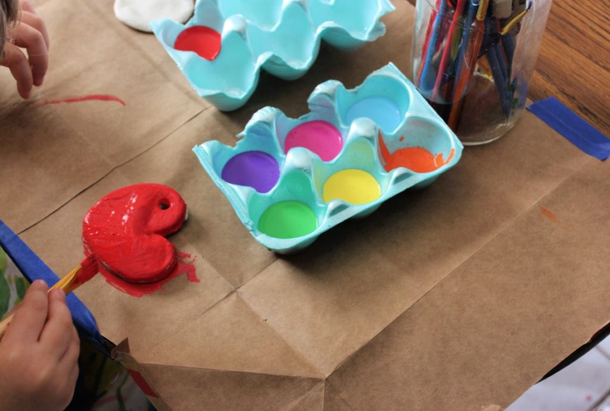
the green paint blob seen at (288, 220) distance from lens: 625mm
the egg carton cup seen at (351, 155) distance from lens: 636mm
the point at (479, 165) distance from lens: 651mm
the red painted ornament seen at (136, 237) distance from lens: 618mm
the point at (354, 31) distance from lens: 704mm
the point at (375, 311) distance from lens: 596mm
